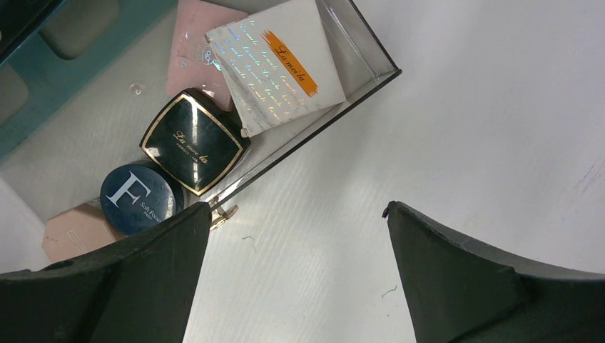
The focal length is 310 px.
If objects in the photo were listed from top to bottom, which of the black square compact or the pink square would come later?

The black square compact

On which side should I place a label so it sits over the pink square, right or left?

Left

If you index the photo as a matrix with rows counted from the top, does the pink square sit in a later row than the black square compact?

No

